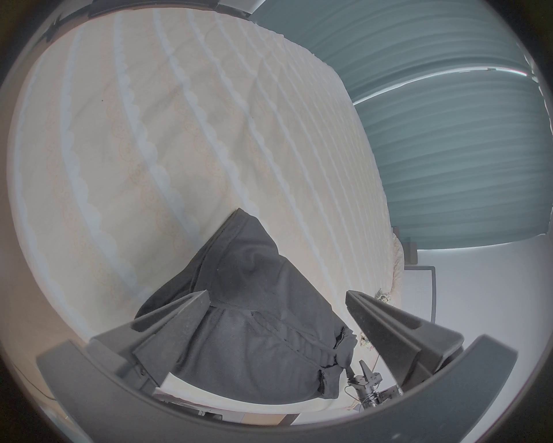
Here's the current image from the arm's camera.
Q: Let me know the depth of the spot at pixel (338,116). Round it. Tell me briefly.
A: The spot at pixel (338,116) sits about 52 cm away.
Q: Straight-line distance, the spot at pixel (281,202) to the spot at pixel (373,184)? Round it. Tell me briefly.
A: Around 81 cm, point to point.
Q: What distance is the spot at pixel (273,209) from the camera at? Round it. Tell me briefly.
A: 22 cm, roughly.
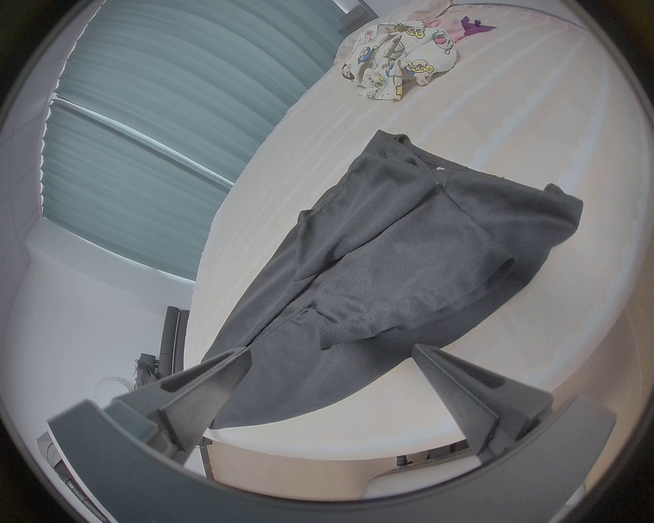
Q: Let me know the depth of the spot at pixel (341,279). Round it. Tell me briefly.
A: The spot at pixel (341,279) sits about 16 cm away.
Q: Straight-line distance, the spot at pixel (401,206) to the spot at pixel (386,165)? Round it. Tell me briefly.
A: Around 4 cm, point to point.
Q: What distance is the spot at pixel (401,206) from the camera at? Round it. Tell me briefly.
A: 14 cm, roughly.
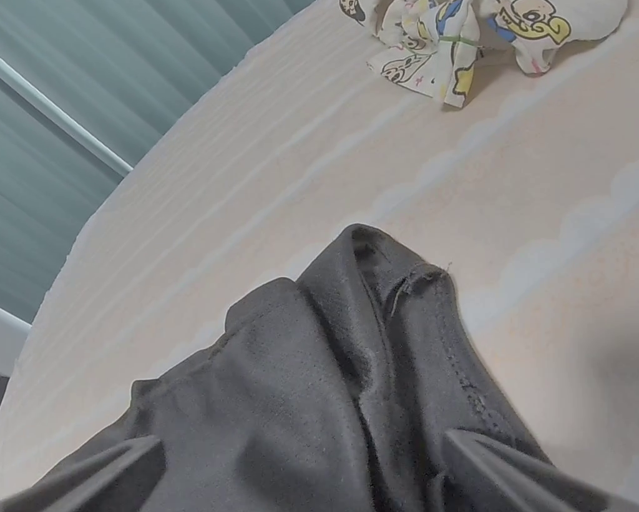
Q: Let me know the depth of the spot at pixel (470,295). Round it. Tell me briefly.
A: The spot at pixel (470,295) sits about 12 cm away.
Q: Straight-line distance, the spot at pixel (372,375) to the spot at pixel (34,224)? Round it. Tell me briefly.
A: Around 217 cm, point to point.
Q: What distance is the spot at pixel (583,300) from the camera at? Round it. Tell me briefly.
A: 9 cm, roughly.
